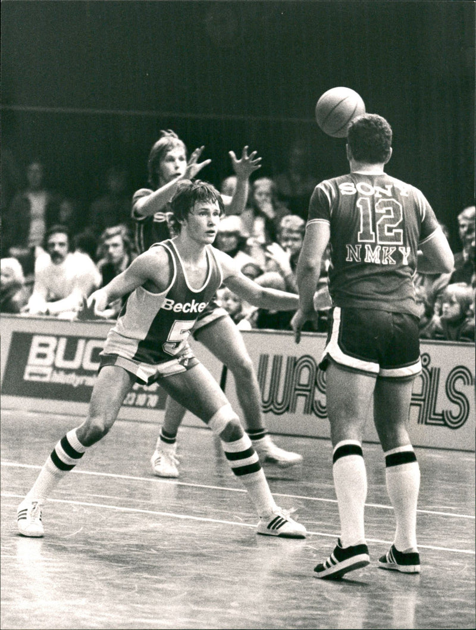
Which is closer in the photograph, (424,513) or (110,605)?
(110,605)

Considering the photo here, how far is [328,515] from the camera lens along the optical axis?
7129mm

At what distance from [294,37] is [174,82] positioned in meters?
2.16

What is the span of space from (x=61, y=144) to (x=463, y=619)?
14853 mm

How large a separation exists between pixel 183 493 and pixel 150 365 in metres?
1.83

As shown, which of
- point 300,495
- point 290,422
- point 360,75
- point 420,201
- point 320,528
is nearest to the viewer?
point 420,201

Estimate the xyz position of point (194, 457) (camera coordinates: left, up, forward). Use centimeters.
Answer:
(39, -127, 969)

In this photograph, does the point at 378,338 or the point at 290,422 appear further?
the point at 290,422

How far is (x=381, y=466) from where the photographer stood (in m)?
9.53

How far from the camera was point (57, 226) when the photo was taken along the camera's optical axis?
15.2m

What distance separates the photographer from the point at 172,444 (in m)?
8.62

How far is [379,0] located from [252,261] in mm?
5482

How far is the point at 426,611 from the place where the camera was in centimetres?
466

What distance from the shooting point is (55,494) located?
24.3 ft

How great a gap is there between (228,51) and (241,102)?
94 centimetres

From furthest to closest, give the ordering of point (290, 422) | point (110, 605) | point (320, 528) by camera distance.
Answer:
1. point (290, 422)
2. point (320, 528)
3. point (110, 605)

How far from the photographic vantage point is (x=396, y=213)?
5367 millimetres

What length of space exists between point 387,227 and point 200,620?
213 centimetres

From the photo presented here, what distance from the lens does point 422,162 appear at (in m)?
14.9

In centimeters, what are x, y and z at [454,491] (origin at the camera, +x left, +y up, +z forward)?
(-167, -136, 836)

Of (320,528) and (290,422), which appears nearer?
(320,528)

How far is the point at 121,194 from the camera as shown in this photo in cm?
1697

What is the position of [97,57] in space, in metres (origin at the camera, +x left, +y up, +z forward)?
(2.39, 4.38, 18.44)
